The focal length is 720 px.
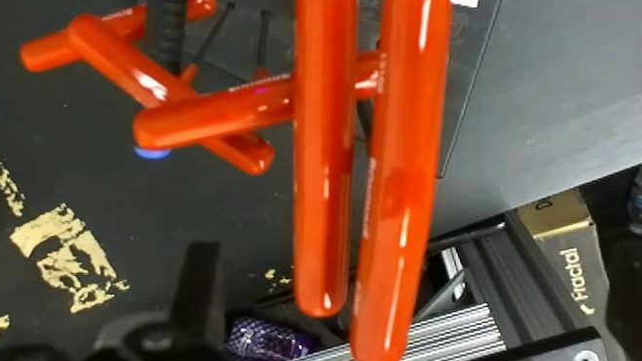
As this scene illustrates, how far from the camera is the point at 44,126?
0.446m

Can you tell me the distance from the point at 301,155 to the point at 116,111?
10.80 inches

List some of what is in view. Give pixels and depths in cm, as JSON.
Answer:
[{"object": "black wedge holder", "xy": [468, 27], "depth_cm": 39.5}]

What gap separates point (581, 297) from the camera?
59.8cm

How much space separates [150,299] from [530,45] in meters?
0.300

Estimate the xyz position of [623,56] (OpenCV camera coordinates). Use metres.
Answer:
(0.183, -0.075, 0.448)

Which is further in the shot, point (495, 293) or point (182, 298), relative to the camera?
point (495, 293)

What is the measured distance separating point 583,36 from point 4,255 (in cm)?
39.9

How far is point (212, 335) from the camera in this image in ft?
0.421

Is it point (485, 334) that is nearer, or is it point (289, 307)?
point (485, 334)

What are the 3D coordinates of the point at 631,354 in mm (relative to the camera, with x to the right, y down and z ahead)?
(64, 36, 153)

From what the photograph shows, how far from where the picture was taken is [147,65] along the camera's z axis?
23.8cm

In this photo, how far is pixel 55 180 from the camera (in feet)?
1.508

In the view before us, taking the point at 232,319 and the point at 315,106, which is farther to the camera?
the point at 232,319

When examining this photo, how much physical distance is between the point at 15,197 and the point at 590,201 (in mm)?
1149

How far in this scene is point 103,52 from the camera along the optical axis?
0.236m

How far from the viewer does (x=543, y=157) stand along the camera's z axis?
0.470 meters

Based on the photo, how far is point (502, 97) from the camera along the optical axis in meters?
0.455
